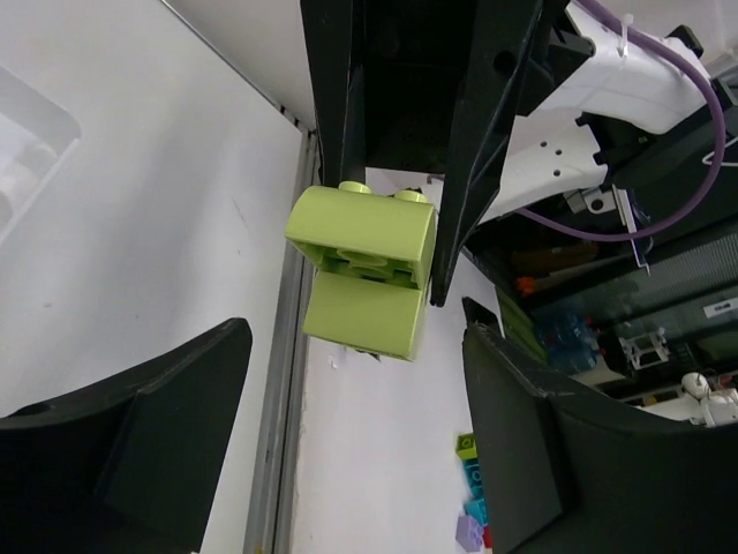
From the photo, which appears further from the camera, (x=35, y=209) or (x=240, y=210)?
(x=240, y=210)

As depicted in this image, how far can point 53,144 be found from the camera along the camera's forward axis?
35.6 centimetres

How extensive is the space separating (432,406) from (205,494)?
0.586 metres

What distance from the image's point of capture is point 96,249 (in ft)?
1.169

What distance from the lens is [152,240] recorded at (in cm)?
40.2

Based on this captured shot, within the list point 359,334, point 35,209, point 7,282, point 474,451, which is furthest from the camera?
point 474,451

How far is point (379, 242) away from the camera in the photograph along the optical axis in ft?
0.335

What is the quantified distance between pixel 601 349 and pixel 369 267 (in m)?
5.379

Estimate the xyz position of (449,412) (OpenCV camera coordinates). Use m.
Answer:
(0.124, 0.204, 0.702)

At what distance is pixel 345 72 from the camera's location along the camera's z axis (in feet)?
0.508

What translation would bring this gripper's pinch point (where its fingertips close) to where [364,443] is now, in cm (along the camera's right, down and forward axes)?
(0.1, 16.7, 36.1)

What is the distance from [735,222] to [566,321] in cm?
163.8

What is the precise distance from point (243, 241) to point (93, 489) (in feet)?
1.450

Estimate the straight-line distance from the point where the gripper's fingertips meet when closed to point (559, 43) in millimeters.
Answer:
231

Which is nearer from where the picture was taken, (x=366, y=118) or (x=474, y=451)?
(x=366, y=118)

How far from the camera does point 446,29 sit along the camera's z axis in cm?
16.5

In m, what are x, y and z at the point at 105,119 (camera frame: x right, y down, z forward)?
(-0.242, -0.149, 0.412)

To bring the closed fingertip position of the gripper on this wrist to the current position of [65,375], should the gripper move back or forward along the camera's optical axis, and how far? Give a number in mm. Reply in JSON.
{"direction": "forward", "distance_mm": 154}

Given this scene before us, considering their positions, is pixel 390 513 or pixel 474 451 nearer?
pixel 390 513

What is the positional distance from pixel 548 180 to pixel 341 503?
38.9 centimetres

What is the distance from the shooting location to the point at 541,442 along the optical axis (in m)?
0.078

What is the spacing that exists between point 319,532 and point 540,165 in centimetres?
42.1

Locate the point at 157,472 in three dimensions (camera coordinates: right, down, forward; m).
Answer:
(-0.042, 0.038, 0.089)

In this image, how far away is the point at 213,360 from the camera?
11.9cm

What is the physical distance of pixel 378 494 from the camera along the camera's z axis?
496mm

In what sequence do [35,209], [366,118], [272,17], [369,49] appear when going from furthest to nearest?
[272,17], [35,209], [366,118], [369,49]

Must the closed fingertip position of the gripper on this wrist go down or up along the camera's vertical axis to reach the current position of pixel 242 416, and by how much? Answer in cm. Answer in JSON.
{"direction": "down", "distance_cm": 10.4}
